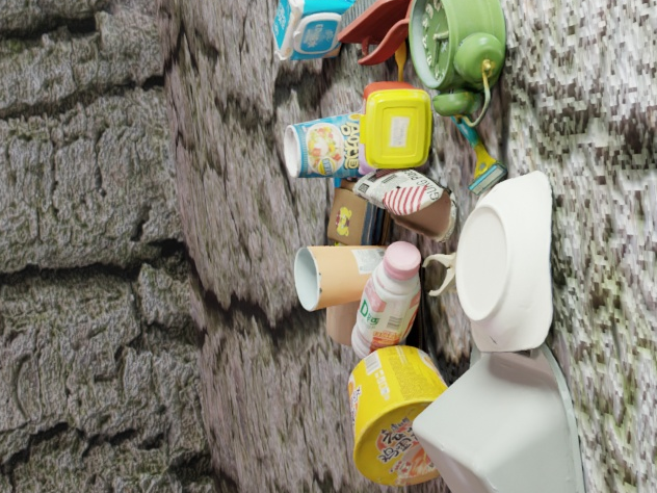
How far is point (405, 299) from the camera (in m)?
1.190
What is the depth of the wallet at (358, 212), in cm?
126.1
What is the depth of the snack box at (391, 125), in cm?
109.1
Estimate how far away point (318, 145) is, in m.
1.214
